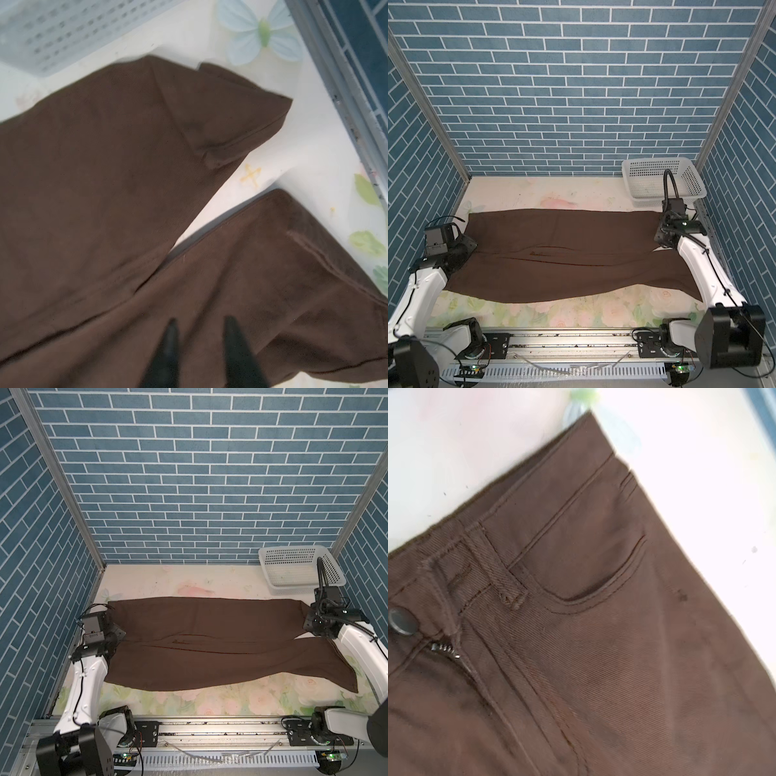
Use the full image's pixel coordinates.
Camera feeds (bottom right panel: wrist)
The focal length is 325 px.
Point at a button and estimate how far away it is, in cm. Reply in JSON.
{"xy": [400, 621], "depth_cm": 19.2}
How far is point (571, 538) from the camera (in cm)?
25.7
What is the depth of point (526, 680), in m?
0.223
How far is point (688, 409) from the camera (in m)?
0.350
